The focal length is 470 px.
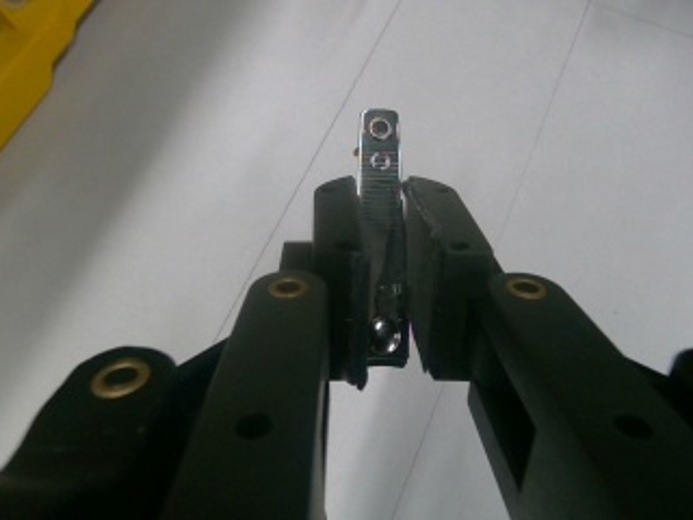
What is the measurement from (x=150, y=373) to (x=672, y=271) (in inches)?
8.67

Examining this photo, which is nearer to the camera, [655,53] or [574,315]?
[574,315]

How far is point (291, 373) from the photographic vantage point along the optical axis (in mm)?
62

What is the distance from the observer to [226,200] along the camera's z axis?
0.700 feet

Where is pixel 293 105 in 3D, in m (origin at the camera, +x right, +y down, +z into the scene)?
(-0.026, -0.075, 0.229)

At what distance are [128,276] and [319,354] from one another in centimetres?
16.3

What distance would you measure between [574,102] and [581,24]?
5.0 centimetres

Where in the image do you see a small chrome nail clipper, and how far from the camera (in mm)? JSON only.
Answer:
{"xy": [380, 152], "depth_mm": 103}

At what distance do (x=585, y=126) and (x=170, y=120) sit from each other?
0.20m

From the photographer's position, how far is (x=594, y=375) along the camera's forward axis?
0.197 feet

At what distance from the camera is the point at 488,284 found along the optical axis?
0.267ft

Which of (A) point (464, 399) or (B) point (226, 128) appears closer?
(A) point (464, 399)

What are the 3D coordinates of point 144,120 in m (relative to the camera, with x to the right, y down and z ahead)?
(-0.097, -0.067, 0.226)

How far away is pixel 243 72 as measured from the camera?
0.23 metres

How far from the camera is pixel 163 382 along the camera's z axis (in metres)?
0.06

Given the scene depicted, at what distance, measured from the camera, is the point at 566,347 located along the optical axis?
0.07m

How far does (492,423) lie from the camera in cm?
7.8

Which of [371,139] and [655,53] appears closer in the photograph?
[371,139]
